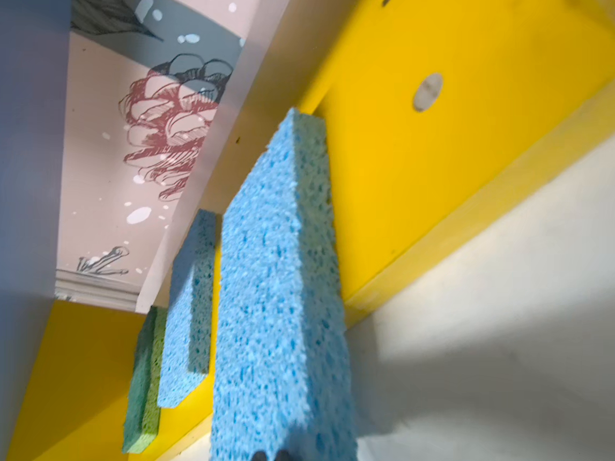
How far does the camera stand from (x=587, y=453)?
6.5 cm

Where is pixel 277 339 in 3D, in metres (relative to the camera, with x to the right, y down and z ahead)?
(-0.010, 0.032, 0.111)

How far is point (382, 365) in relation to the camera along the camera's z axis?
0.110 m

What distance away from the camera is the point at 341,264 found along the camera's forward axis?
0.389ft

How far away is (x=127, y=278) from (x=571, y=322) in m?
0.872

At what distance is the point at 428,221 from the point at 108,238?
2.395ft

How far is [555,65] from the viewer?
0.251 ft

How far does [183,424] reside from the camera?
0.745ft

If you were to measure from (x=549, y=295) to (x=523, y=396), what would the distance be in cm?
2.0

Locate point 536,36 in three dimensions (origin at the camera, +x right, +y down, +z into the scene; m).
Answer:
(0.046, -0.036, 0.082)

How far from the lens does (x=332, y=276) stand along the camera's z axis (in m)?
0.116

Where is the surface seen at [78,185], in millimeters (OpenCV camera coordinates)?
(-386, -70, 578)

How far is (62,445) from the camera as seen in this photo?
35.3 cm

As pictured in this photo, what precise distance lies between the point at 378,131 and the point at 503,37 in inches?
1.53

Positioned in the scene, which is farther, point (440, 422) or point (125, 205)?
point (125, 205)

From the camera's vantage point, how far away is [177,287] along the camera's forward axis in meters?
0.279

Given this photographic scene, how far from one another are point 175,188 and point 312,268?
538 mm

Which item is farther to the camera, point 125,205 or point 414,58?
point 125,205

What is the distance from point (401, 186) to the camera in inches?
4.10

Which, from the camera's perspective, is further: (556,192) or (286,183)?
(286,183)

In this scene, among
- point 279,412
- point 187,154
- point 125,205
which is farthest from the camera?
point 125,205

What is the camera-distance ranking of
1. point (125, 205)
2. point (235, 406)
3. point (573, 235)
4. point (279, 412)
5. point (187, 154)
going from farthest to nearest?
point (125, 205) > point (187, 154) > point (235, 406) > point (279, 412) > point (573, 235)

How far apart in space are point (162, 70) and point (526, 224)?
466mm
